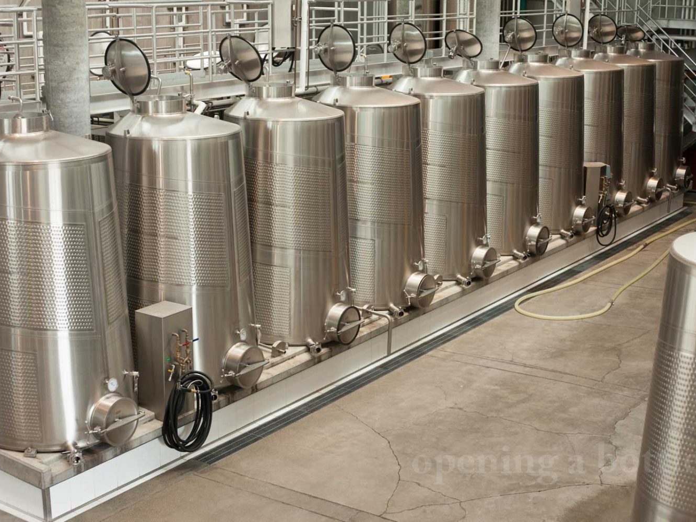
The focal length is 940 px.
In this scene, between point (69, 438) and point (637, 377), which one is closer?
point (69, 438)

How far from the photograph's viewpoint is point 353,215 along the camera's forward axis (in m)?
7.69

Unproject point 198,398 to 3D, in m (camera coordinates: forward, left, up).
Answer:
(5.81, 0.92, -0.85)

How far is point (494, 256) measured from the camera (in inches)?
347

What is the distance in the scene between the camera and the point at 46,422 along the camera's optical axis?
5171mm

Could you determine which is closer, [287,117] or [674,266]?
[674,266]

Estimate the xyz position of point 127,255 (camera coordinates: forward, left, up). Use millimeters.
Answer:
(6057, 1421, 35)

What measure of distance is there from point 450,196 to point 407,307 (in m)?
1.16

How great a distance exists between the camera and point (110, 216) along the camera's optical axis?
537 cm

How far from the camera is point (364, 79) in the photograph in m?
7.75

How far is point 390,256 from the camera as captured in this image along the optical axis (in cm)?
776

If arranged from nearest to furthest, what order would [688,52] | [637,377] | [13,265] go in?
1. [13,265]
2. [637,377]
3. [688,52]

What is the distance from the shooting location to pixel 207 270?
6022 millimetres

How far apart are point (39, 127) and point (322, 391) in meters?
2.97

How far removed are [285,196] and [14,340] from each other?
2.34 metres

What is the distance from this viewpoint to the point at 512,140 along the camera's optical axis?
9346mm

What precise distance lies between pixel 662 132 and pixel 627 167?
1.12 metres

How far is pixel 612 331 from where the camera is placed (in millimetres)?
8428

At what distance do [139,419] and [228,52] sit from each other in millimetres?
2885

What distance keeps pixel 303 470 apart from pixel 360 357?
70.8 inches

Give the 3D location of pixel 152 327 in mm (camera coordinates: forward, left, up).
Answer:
(5631, 1170, -396)

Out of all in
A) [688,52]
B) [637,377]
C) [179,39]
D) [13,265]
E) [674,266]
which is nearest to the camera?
[674,266]

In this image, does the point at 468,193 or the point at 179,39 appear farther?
the point at 179,39
